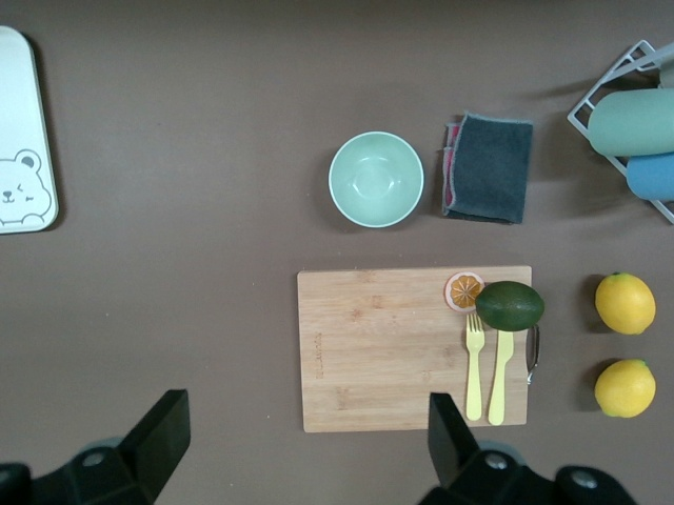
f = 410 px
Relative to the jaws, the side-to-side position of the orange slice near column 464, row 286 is 18.9 cm to the right.
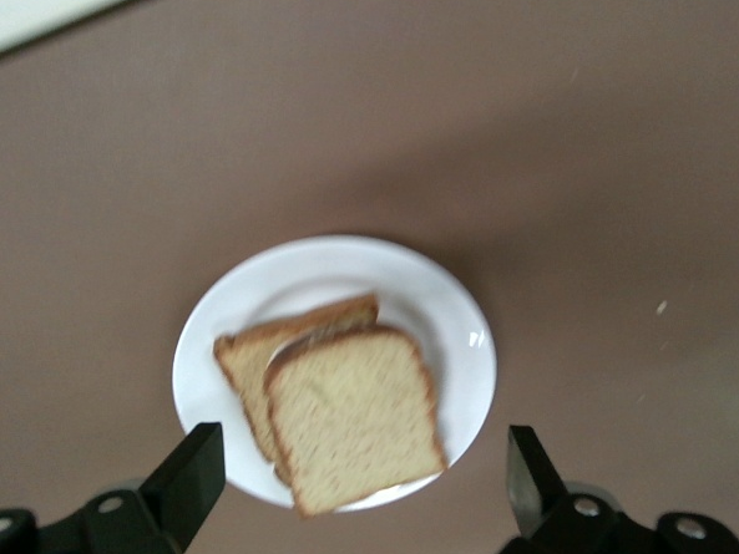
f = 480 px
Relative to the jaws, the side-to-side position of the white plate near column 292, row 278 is 6.0 cm to the left.
